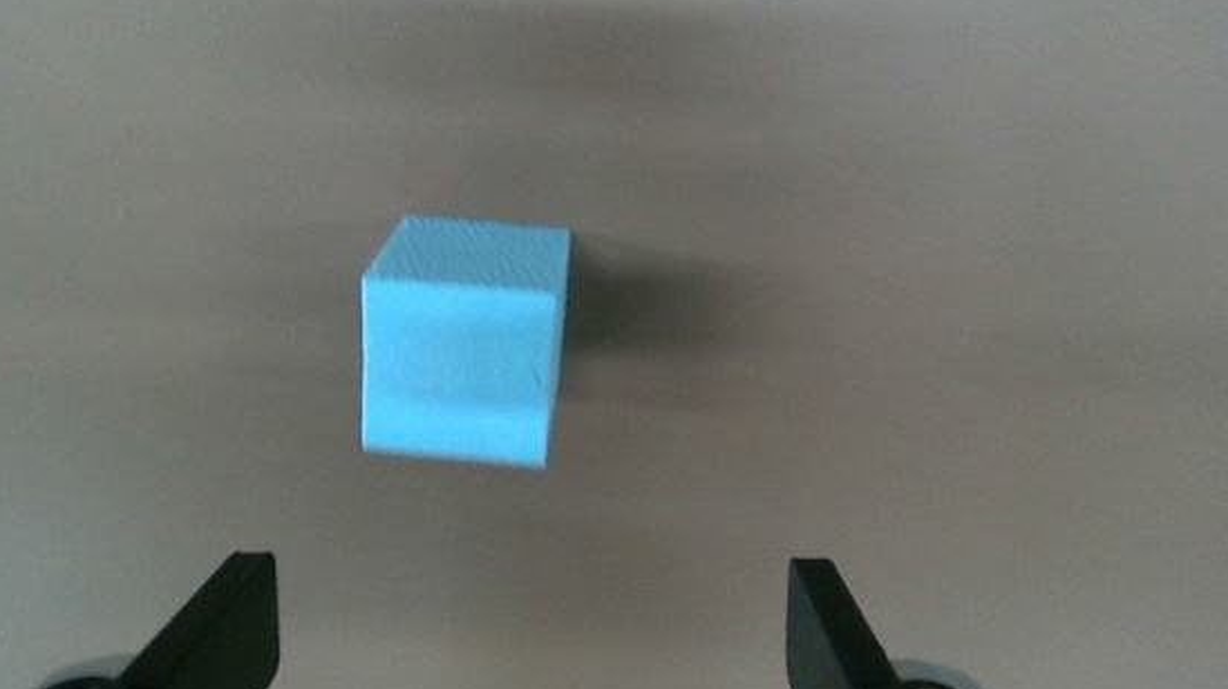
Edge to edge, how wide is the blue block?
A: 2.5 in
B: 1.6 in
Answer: A
